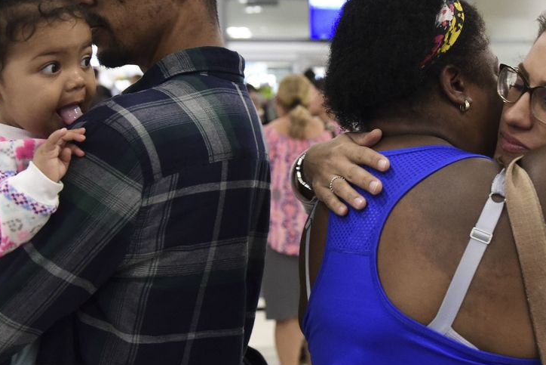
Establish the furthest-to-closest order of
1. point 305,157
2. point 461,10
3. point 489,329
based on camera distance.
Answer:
point 305,157 → point 461,10 → point 489,329

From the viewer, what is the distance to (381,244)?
3.06 ft

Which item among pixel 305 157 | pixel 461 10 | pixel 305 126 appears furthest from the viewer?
pixel 305 126

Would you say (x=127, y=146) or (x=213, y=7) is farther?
(x=213, y=7)

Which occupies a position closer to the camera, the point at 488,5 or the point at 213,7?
the point at 213,7

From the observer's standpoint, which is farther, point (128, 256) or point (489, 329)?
point (128, 256)

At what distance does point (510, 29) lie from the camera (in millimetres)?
13483

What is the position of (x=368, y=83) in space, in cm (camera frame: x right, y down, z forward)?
(14, -15, 102)

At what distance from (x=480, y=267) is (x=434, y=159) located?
17 cm

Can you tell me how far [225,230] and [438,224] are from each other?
37cm

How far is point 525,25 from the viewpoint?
1250 centimetres

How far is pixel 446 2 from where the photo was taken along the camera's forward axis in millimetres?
1007

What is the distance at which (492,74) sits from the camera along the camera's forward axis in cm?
111

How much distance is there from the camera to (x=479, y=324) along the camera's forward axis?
87cm

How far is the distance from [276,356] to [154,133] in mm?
3994

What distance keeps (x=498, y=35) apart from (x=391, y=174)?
570 inches

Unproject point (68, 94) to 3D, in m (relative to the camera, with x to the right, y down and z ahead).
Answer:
(-0.34, -0.15, 1.19)

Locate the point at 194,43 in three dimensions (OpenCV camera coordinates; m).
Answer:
(-0.14, -0.25, 1.26)

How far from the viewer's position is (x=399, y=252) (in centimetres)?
91

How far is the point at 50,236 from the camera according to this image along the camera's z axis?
1.00 m

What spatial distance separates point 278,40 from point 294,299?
4698mm

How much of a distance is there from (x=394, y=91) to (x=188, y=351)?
1.68ft

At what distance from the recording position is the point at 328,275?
3.31 ft
